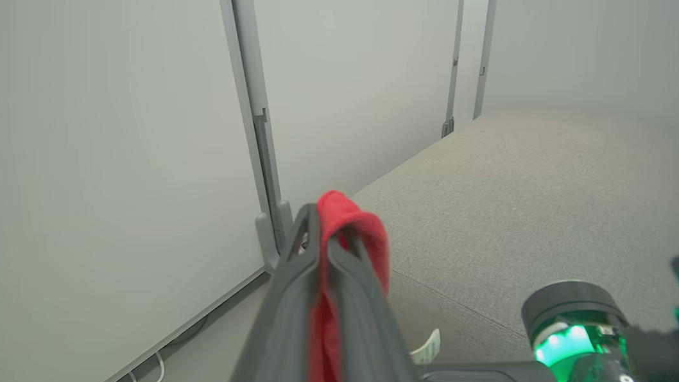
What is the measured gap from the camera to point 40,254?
475 mm

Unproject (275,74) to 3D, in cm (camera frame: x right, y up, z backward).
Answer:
(-15.1, 27.6, -73.9)

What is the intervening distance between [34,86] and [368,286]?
0.591 metres

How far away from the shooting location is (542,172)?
2.076ft

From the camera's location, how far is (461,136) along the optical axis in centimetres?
89.8

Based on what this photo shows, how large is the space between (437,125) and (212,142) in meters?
1.154

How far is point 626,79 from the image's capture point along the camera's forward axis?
3.469 ft

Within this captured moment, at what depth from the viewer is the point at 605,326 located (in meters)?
0.129

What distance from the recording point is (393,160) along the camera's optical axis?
129.7 cm

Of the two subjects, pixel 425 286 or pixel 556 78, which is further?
pixel 556 78

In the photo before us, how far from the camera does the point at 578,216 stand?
50.3 centimetres

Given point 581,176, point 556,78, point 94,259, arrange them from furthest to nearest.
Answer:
point 556,78
point 581,176
point 94,259

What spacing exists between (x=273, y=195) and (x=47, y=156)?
48.3 centimetres

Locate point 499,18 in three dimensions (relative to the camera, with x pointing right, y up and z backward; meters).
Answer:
(0.652, 0.702, -1.264)

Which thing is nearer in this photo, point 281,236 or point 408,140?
point 281,236

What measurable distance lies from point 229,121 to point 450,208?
19.33 inches

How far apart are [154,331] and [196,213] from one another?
0.278m

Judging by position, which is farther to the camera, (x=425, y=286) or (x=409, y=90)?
(x=409, y=90)

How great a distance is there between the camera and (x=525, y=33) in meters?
1.220

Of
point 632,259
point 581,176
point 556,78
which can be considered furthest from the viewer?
point 556,78

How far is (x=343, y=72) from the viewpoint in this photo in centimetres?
91.2

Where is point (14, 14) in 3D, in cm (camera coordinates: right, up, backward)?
(-43.8, 23.9, -38.4)

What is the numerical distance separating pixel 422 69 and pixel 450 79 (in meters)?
0.286
